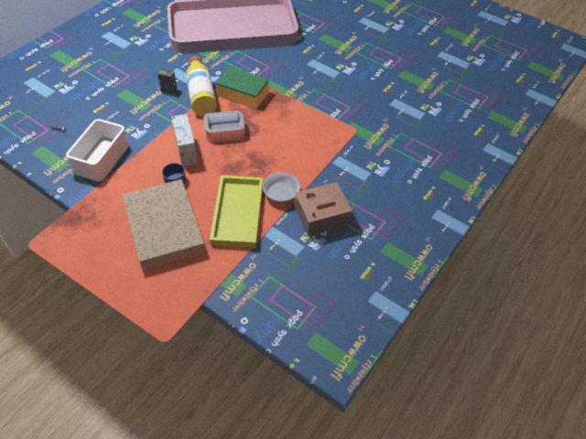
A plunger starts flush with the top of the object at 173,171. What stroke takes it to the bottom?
22mm
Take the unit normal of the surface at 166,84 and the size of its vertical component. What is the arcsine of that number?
0°
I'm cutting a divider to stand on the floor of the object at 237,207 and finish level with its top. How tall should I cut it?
12mm
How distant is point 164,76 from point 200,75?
79mm
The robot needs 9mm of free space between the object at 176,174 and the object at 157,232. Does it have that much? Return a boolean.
false
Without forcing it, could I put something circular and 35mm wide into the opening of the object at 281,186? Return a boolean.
true
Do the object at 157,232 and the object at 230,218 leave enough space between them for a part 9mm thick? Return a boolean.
true
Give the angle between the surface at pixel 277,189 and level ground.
0°
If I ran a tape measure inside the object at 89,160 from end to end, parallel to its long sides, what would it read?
107mm
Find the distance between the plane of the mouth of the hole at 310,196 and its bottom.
8mm
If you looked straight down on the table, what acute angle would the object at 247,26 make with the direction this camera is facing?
78°
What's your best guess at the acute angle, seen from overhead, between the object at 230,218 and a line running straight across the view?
87°
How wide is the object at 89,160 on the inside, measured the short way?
61mm
